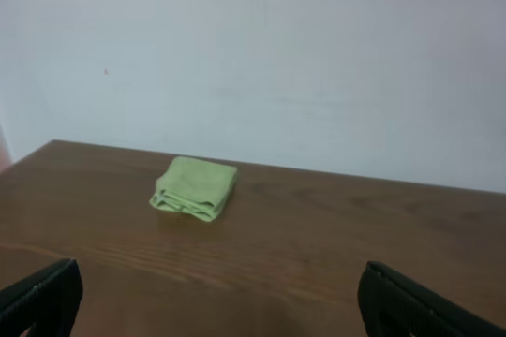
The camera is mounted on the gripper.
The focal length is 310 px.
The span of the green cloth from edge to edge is 127 mm.
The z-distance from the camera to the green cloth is 542 mm.
